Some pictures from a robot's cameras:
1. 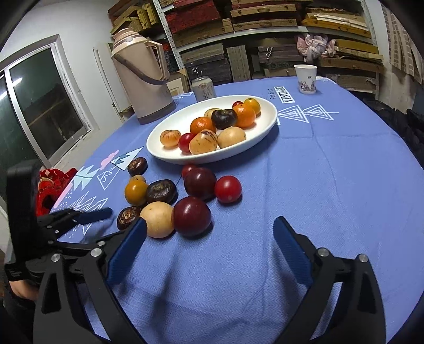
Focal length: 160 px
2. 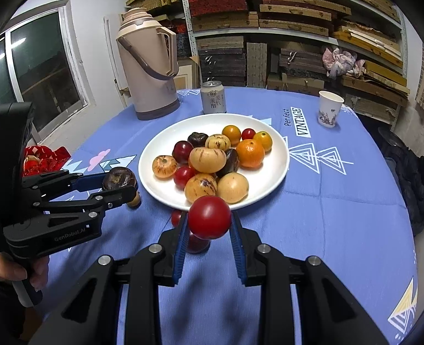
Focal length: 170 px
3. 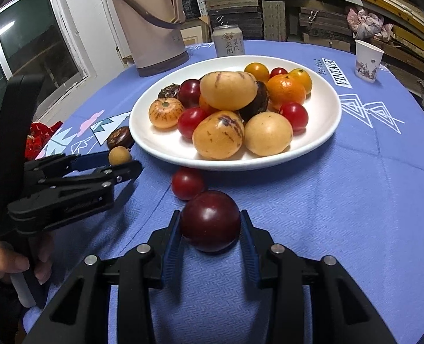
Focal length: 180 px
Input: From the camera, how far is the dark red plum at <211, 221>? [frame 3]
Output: The depth is 10.1cm.
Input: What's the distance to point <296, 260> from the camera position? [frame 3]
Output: Approximately 6.6cm.
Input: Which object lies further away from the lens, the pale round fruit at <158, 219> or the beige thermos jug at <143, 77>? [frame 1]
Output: The beige thermos jug is further away.
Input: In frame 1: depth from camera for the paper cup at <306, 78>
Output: About 34.0cm.
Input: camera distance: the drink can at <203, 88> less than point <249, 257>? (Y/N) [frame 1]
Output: N.
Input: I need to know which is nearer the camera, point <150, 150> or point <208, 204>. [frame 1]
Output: Point <208, 204>, I think.
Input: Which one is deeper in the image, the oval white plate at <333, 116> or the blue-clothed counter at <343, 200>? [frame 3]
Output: The oval white plate is deeper.
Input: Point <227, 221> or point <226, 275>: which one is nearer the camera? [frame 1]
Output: Point <226, 275> is closer to the camera.
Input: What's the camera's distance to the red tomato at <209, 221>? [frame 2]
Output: Close to 10.2cm.
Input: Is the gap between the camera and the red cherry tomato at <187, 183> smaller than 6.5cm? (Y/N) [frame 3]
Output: N.
